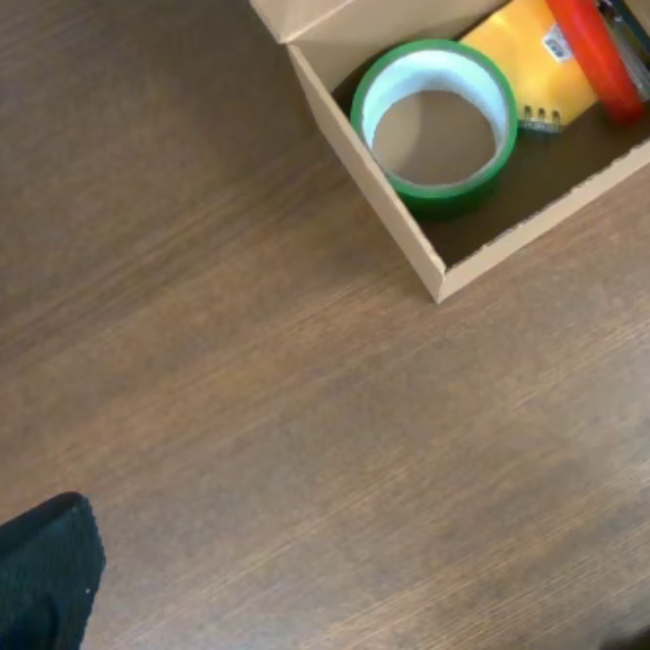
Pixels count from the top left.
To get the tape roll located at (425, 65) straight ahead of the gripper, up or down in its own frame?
Up.

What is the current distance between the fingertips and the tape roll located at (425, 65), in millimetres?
Roughly 309 millimetres.

